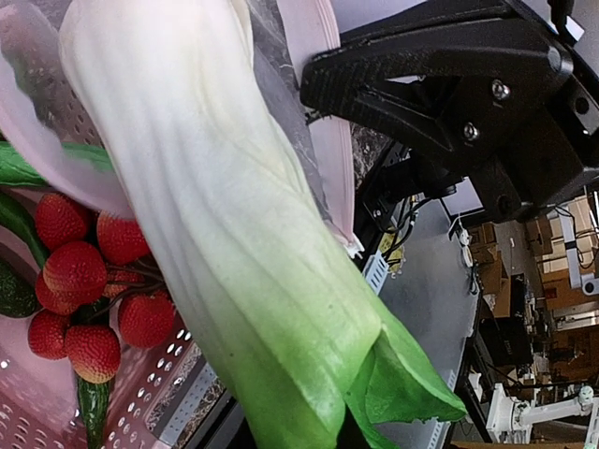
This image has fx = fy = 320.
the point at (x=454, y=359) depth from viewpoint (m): 0.609
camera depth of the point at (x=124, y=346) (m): 0.221
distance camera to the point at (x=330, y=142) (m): 0.114
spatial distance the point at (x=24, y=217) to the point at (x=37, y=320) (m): 0.069
